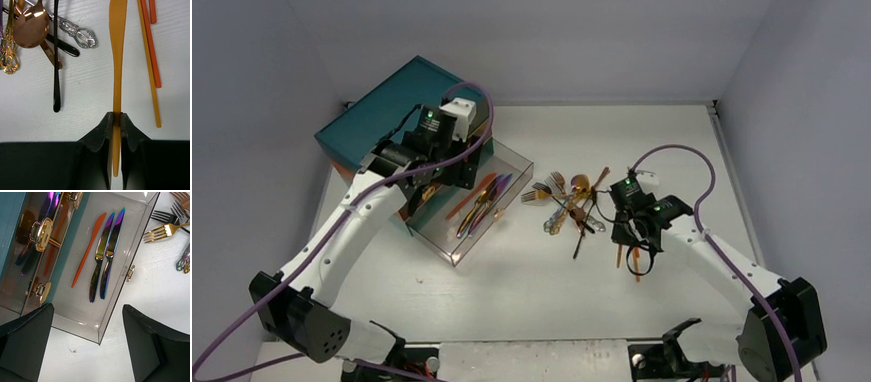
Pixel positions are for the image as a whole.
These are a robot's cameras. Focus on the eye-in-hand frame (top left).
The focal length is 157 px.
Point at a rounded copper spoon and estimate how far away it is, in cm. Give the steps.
Location: (31, 28)
Edge pixels: (15, 41), (48, 15)
Size in the image = sqrt((48 - 15)^2 + (41 - 15)^2) = 42 px
Actual size: about 5.4 cm
Distance from the camera = focal length * actual size / size in the image = 157 * 5.4 / 42 = 20.2 cm
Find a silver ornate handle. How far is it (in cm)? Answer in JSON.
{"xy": [76, 31], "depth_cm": 20.4}
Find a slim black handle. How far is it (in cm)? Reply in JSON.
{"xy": [56, 59], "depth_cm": 21.3}
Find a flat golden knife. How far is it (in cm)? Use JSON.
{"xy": [118, 47], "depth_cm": 12.3}
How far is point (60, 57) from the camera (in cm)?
21.6
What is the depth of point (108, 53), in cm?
21.1
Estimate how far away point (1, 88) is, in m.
0.236
